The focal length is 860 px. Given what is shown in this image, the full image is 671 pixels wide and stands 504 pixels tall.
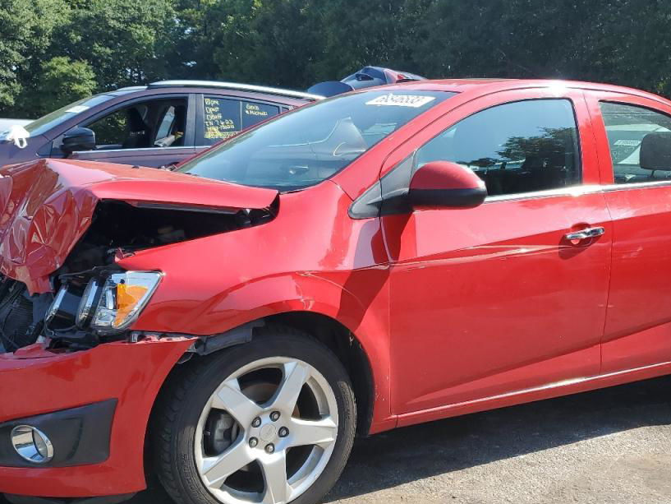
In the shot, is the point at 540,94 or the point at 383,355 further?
the point at 540,94

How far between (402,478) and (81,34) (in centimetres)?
5848

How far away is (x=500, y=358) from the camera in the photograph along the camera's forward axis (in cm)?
350

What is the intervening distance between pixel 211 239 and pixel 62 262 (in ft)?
1.61

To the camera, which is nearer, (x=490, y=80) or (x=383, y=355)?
(x=383, y=355)

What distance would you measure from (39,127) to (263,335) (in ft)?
16.9

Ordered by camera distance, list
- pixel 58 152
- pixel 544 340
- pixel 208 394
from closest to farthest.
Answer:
pixel 208 394 < pixel 544 340 < pixel 58 152

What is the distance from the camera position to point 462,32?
3435 cm

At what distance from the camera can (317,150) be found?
3.63 m

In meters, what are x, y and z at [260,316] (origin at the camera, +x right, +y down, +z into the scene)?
(-0.25, 0.22, 2.89)

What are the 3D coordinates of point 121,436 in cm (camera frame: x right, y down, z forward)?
(-69, 59, 279)

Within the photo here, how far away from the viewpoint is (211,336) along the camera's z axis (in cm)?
285

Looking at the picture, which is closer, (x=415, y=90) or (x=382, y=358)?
(x=382, y=358)

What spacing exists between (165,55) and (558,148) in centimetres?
6018

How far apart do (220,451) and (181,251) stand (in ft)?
2.31

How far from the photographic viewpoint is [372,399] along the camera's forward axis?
10.6 ft

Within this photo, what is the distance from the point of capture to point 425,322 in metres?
3.28

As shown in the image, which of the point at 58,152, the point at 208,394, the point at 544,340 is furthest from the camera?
the point at 58,152

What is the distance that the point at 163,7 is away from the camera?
210ft

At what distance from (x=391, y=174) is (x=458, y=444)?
4.64ft

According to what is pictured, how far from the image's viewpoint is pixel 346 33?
143ft

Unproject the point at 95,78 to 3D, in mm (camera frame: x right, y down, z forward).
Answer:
(-15495, -11197, 57538)

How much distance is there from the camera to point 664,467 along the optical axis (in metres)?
3.66
